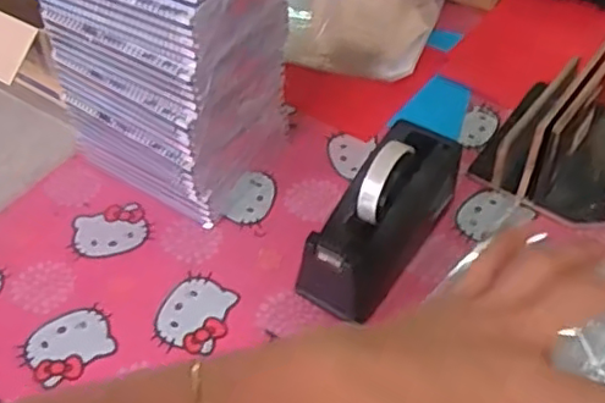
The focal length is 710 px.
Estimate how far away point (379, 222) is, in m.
0.652
